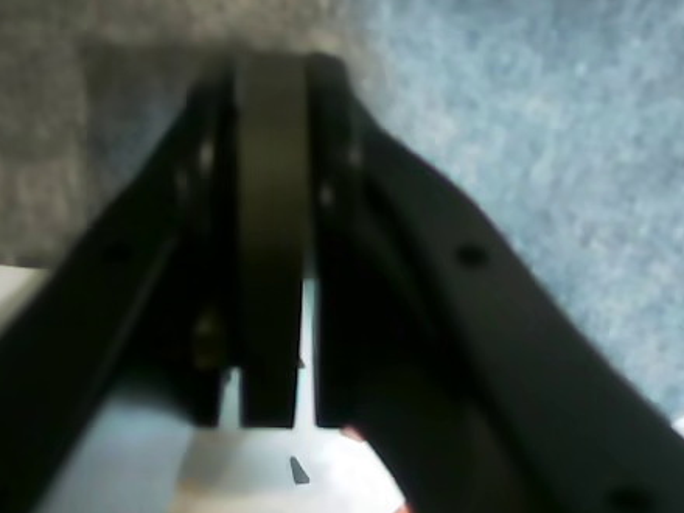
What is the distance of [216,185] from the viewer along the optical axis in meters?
0.10

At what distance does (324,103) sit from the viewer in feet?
0.34

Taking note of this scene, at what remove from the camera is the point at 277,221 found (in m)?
0.09

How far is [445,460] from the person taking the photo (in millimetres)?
79

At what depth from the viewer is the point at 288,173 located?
92mm

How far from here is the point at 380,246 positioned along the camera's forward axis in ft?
0.29

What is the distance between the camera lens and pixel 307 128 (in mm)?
98
